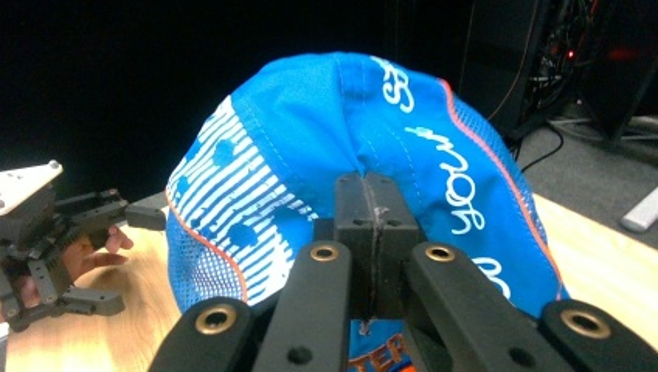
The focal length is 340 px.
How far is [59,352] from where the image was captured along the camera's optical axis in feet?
1.077

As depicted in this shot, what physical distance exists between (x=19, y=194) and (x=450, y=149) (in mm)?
313

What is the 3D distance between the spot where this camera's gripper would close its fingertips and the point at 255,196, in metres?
0.038

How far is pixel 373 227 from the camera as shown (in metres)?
0.082

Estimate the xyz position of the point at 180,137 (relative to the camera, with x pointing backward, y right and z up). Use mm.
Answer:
(-1083, -475, 156)

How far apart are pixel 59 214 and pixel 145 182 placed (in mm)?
847

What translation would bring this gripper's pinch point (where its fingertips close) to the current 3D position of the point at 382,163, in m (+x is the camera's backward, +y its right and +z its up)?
(-0.022, 0.013, 0.015)

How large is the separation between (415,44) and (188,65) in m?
0.912

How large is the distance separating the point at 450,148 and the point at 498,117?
1496 millimetres

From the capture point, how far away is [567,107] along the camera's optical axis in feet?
5.835

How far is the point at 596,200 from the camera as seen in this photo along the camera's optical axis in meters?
1.277

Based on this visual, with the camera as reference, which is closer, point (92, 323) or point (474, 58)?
point (92, 323)

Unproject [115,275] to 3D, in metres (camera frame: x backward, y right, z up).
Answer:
(-0.403, -0.256, -0.108)

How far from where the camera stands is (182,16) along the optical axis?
934 mm

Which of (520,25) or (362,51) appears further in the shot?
(362,51)

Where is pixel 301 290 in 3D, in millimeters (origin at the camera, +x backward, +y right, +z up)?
(-62, -5, -19)

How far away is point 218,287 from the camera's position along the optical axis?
128mm

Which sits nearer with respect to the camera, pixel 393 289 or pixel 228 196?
pixel 393 289

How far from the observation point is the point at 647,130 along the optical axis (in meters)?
1.530

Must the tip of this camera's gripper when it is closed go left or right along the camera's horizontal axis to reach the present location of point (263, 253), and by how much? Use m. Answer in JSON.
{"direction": "left", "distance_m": 0.033}

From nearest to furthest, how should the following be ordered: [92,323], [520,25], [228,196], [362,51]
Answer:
[228,196] < [92,323] < [520,25] < [362,51]

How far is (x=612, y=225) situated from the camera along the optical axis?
1.168 m

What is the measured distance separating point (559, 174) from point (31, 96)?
1.818 m

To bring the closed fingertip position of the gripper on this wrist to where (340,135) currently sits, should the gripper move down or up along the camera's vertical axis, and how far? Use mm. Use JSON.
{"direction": "up", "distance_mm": 26}

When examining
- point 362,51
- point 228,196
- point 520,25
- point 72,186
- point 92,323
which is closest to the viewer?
point 228,196

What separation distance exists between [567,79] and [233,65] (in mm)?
1571

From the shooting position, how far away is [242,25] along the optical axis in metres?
1.042
